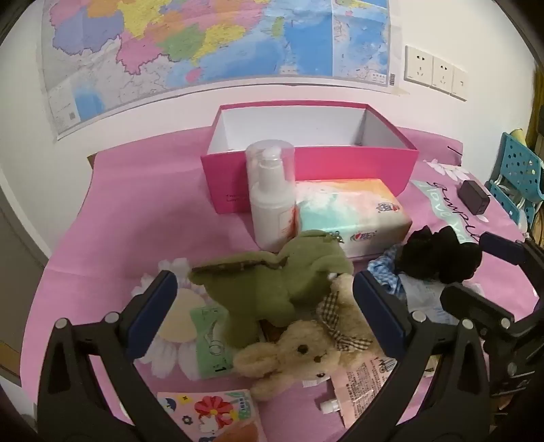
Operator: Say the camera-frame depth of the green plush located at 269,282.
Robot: Around 14.3 centimetres.
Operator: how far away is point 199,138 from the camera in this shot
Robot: 39.7 centimetres.
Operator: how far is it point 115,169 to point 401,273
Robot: Just about 55.6 centimetres.
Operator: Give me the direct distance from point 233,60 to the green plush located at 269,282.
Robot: About 38.6 centimetres apart.
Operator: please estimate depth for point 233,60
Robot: It's 31.6 centimetres away.
